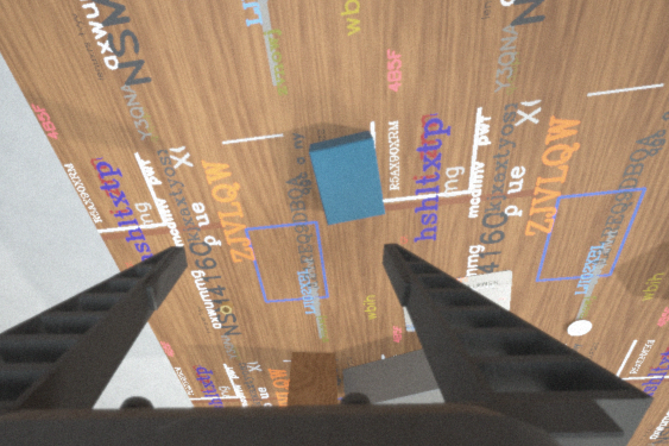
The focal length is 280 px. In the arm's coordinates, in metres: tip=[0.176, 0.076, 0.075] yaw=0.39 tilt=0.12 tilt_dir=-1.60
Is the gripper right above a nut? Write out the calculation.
Nut: pixel (228, 307)
Spot straight below the gripper: (299, 177)
Offset right in the picture ~ -0.063 m
Offset up in the picture ~ -0.118 m
Picture right, in the arm's axes = (cos(yaw), sin(yaw)) = (cos(0.39), sin(0.39)) = (0.925, 0.380)
Picture up, in the arm's axes = (-sin(yaw), cos(yaw)) = (-0.380, 0.925)
Move = offset right * picture right + offset up * picture up = -0.063 * (0.925, 0.380) + (-0.118) * (-0.380, 0.925) = (-0.013, -0.133) m
Goal = tip + move = (0.176, 0.076) + (-0.013, -0.133) = (0.163, -0.057) m
Length of the move = sqrt((-0.013)**2 + (-0.133)**2) = 0.134 m
Lined up (within 0.02 m)? 0.134 >= 0.02, so no
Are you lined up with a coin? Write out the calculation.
Coin: pixel (579, 327)
Spot straight below the gripper: (299, 177)
Offset right in the picture ~ 0.238 m
Offset up in the picture ~ -0.136 m
Picture right, in the arm's axes = (cos(yaw), sin(yaw)) = (cos(0.39), sin(0.39)) = (0.925, 0.380)
Picture up, in the arm's axes = (-sin(yaw), cos(yaw)) = (-0.380, 0.925)
Move = offset right * picture right + offset up * picture up = 0.238 * (0.925, 0.380) + (-0.136) * (-0.380, 0.925) = (0.272, -0.035) m
Goal = tip + move = (0.176, 0.076) + (0.272, -0.035) = (0.448, 0.041) m
Length of the move = sqrt(0.272**2 + (-0.035)**2) = 0.274 m
Lined up (within 0.02 m)? 0.274 >= 0.02, so no
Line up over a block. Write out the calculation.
Block: pixel (347, 177)
Spot straight below the gripper: (299, 177)
Offset right in the picture ~ 0.032 m
Offset up in the picture ~ 0.009 m
Picture right, in the arm's axes = (cos(yaw), sin(yaw)) = (cos(0.39), sin(0.39)) = (0.925, 0.380)
Picture up, in the arm's axes = (-sin(yaw), cos(yaw)) = (-0.380, 0.925)
Move = offset right * picture right + offset up * picture up = 0.032 * (0.925, 0.380) + 0.009 * (-0.380, 0.925) = (0.026, 0.020) m
Goal = tip + move = (0.176, 0.076) + (0.026, 0.020) = (0.202, 0.096) m
Length of the move = sqrt(0.026**2 + 0.020**2) = 0.033 m
Lined up to begin with (within 0.02 m)? 0.033 >= 0.02, so no
